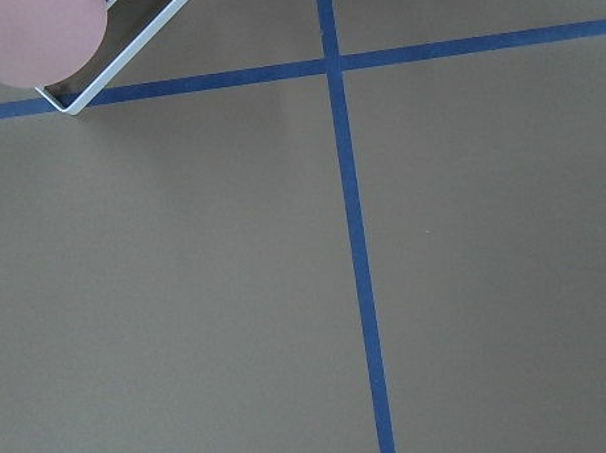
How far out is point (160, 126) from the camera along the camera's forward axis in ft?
1.307

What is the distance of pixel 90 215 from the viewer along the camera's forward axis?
0.403m

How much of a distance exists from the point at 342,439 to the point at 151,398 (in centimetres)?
12.5

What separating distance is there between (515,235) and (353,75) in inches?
5.76

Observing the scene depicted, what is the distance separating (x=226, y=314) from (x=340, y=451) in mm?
114

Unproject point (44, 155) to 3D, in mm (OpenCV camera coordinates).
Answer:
(-166, -46, 403)

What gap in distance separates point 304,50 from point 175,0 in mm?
86

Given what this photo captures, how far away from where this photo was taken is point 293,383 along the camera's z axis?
0.401 meters

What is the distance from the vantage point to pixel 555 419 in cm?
39.4

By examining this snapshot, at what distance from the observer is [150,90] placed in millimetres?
398

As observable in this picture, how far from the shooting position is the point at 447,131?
1.280ft

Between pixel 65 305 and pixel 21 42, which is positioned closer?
pixel 21 42

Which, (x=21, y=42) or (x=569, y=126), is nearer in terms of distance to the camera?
(x=21, y=42)

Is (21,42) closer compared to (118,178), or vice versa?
(21,42)

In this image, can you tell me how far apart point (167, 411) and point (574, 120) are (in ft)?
1.056

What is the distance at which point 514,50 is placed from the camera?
0.386 meters

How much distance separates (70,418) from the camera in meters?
0.409

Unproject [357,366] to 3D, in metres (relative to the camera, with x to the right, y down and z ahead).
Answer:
(0.035, 0.090, 0.399)

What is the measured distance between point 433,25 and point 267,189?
0.150m

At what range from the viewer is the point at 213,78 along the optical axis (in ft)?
1.298

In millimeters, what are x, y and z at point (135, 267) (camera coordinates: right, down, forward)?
(-107, 26, 403)
